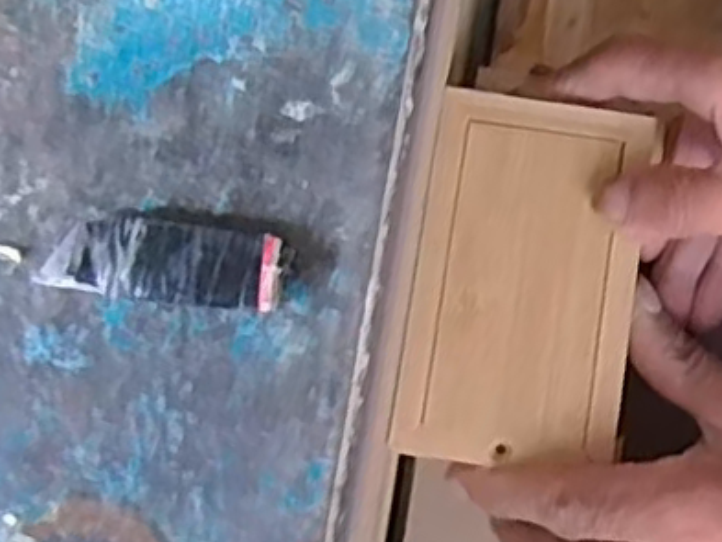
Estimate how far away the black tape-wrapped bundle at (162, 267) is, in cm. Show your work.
Opposite edges: (53, 247), (288, 272)
Physical size ≈ 6.2 cm
Size in the image = √((288 − 53)² + (272 − 247)²) = 236 px
Focal length ≈ 1040 px
Distance from the camera = focal length × physical size ÷ size in the image = 1040 × 6.2 ÷ 236 = 27.3 cm
